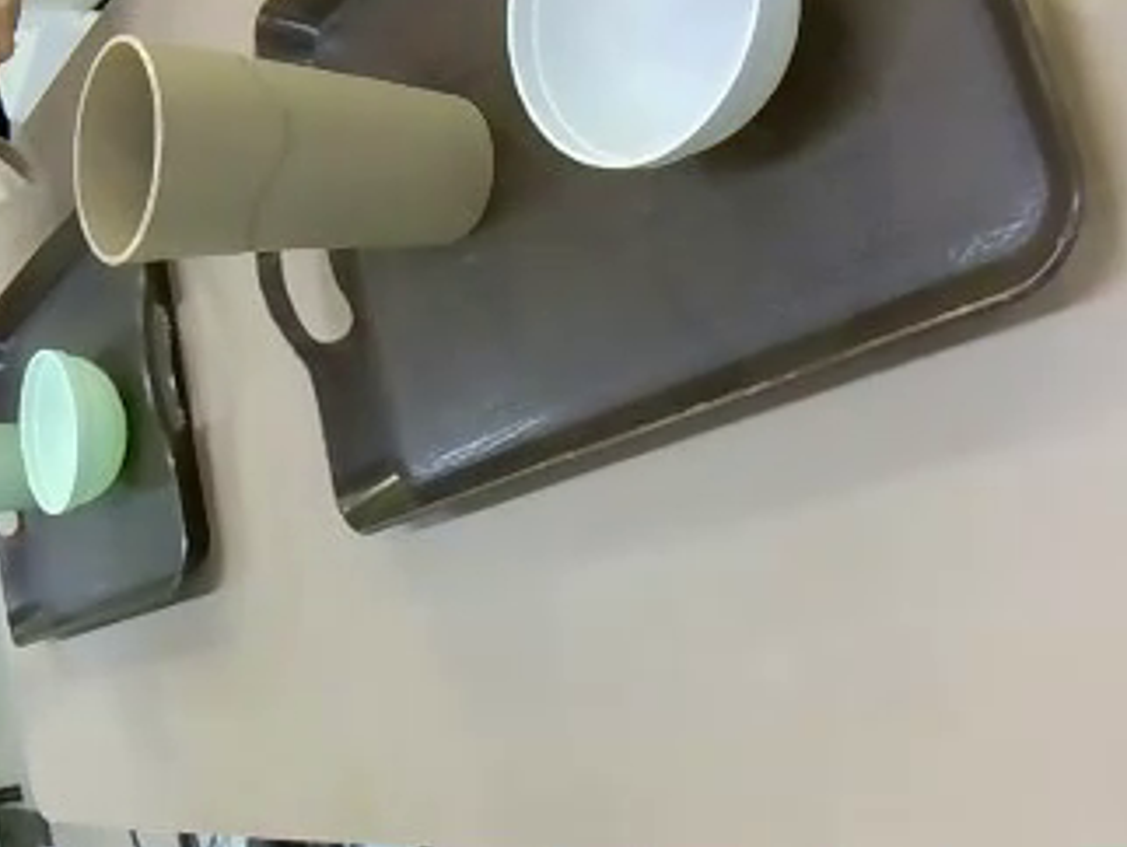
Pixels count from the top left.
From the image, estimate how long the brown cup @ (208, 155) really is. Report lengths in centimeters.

About 17.4 cm, I think.

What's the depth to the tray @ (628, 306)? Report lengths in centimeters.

Depth: 47.7 cm.

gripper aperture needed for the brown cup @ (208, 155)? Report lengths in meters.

roughly 0.071 m

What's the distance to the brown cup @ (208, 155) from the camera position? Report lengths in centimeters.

That's 43.6 cm.

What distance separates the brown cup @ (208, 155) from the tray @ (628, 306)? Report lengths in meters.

Roughly 0.168 m.

